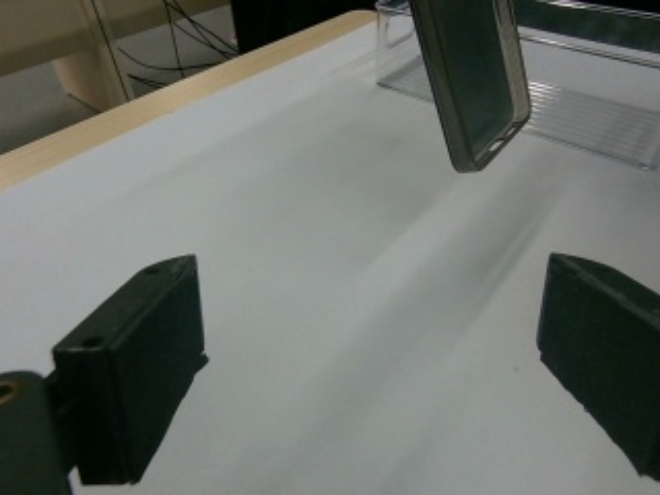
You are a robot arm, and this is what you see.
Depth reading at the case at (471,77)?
20.3cm
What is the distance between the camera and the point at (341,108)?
41.7cm
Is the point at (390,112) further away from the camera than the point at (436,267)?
Yes
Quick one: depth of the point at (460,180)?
33.1cm
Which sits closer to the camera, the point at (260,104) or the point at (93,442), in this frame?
The point at (93,442)
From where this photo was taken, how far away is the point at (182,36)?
198.7cm
